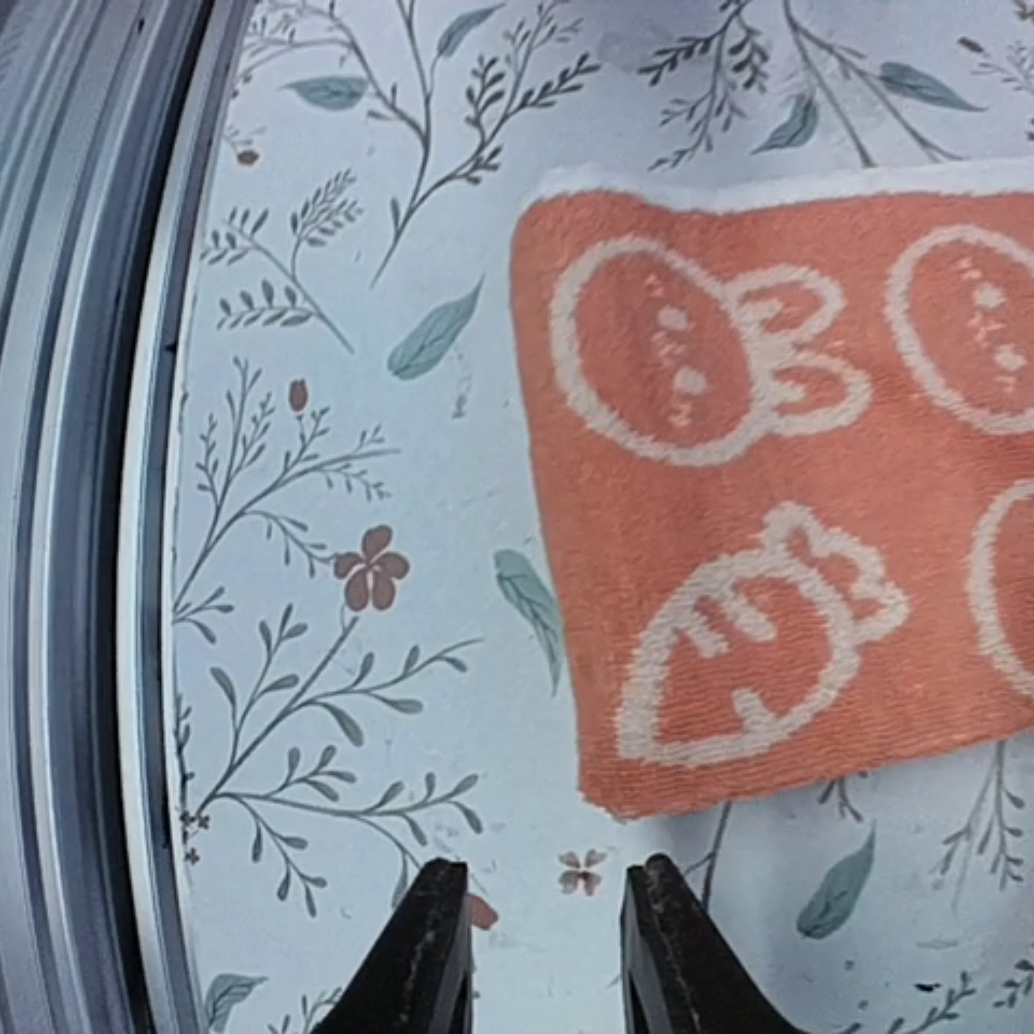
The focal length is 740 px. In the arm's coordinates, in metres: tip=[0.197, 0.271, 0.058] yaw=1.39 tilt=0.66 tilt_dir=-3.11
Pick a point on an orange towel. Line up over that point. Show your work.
Orange towel: pixel (879, 436)
Spot straight below the gripper: (585, 813)
Gap right in the image ~ 0.064 m
Gap up in the image ~ 0.074 m
Image right, in the arm's axes = (cos(yaw), sin(yaw)) = (cos(1.39), sin(1.39)) = (0.180, 0.984)
Image up, in the arm's axes = (-sin(yaw), cos(yaw)) = (-0.984, 0.180)
Move = gap right * image right + gap up * image up = 0.064 * (0.180, 0.984) + 0.074 * (-0.984, 0.180) = (-0.061, 0.076) m
Goal = tip + move = (0.197, 0.271) + (-0.061, 0.076) = (0.136, 0.347) m
Distance to move = sqrt((-0.061)**2 + 0.076**2) = 0.097 m
Already lined up (within 0.02 m)? 0.097 >= 0.02, so no
